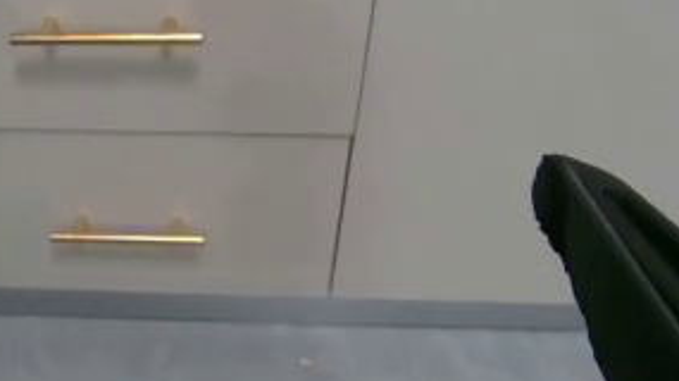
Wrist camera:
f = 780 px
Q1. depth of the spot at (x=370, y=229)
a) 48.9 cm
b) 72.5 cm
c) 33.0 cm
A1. b) 72.5 cm

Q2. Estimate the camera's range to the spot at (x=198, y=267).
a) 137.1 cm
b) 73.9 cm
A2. b) 73.9 cm

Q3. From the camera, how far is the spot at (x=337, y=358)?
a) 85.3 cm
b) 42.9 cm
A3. a) 85.3 cm

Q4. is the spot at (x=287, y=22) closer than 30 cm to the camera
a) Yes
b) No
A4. b) No

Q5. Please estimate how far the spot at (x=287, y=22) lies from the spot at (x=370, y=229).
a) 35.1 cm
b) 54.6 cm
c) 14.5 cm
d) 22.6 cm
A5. d) 22.6 cm

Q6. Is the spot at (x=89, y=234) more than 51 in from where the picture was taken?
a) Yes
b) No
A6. b) No

